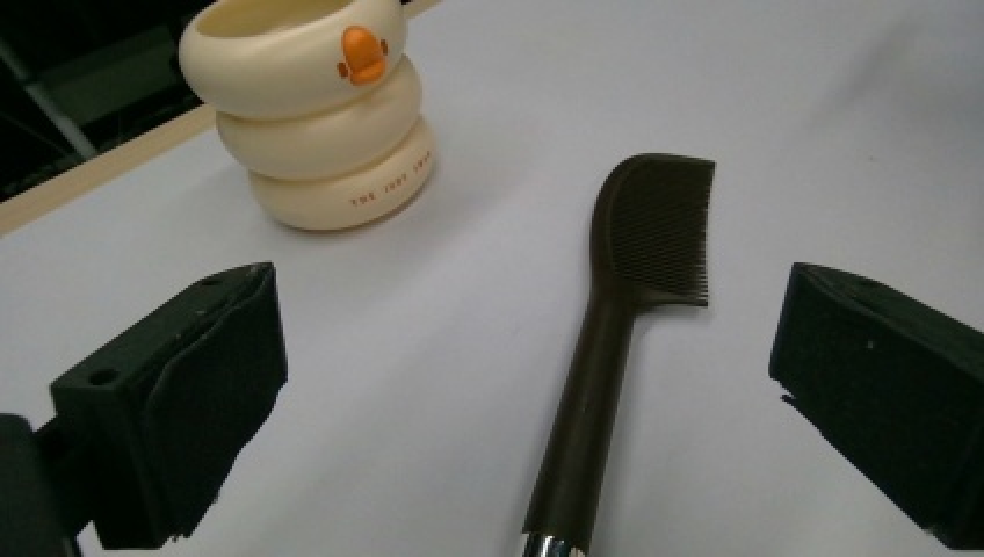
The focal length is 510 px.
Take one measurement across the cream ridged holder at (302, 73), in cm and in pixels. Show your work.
Real size ≈ 9.4 cm
Edge pixels: (219, 128), (418, 83)
Apparent size = √((418 − 219)² + (128 − 83)²) = 204 px
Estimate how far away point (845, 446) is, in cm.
7.6
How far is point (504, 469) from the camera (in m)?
0.17
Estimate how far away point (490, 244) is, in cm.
24.0
